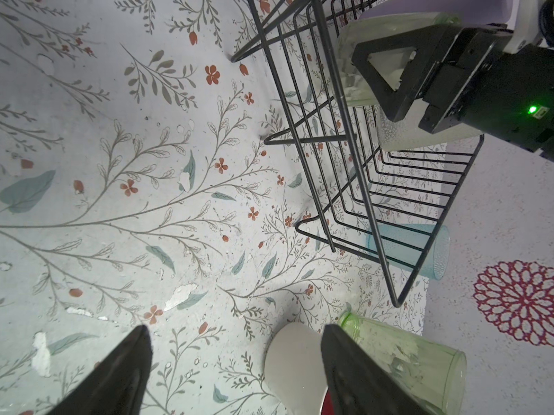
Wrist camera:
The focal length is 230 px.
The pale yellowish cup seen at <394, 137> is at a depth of 14.8 inches.
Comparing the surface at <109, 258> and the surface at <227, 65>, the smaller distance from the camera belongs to the surface at <109, 258>.
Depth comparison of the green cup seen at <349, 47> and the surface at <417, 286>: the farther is the surface at <417, 286>.
